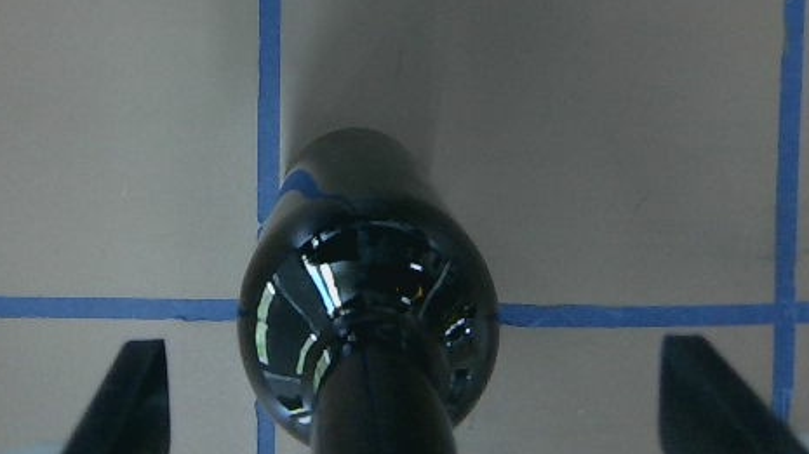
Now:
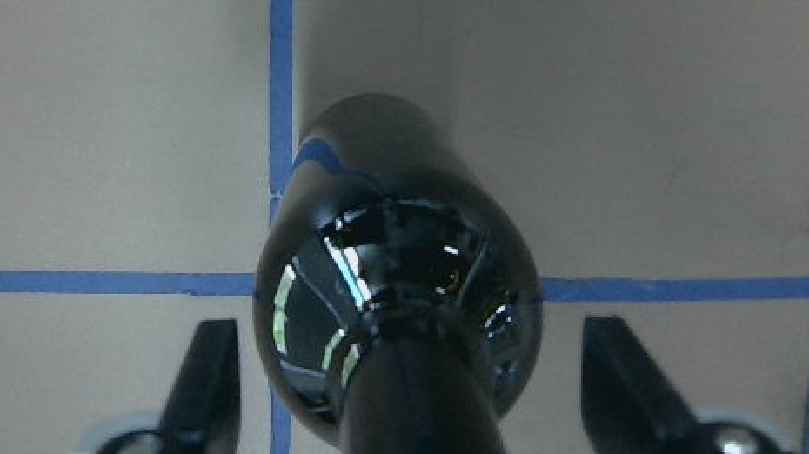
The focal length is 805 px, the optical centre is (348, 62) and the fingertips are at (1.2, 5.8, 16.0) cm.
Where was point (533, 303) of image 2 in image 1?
[490, 318]
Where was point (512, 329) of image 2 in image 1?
[470, 341]
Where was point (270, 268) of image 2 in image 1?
[253, 285]
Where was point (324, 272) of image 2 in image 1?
[301, 286]
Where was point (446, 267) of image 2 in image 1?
[411, 282]
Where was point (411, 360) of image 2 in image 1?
[375, 365]
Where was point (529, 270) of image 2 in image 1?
[488, 289]
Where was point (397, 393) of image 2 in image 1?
[361, 393]
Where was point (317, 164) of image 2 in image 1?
[299, 192]
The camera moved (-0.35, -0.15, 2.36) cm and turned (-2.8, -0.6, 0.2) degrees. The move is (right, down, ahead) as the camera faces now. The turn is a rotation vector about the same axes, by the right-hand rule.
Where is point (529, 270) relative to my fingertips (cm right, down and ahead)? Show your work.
Same point in image 1: (488, 289)
Lens distortion: small
With the camera's turn undone = (488, 289) rotated by (2.8, 0.6, -0.2) degrees = (496, 247)
Parallax in x = 496 - 529 = -33 px
Pixels from centre = 496 - 348 = 148 px
Depth = (focal length * move right - pixels from centre * move ahead) / parallax = (805 * (-0.35) - 148 * 2.36) / (-33) = (-281.75 - 349.28) / (-33) = -631.03 / (-33) = 19.1 cm
Right of the camera = (x - centre x) * depth / focal length = (529 - 348) * 19.1 / 805 = 4.3 cm
Down from the camera = (y - centre y) * depth / focal length = (270 - 62) * 19.1 / 805 = 4.9 cm
From the fingertips = (right, down, depth) - fingertips = (4.3, 4.9, 19.1) - (1.2, 5.8, 16.0) = (3.1, -0.9, 3.1) cm
Would the fingertips close on that exact spot? no
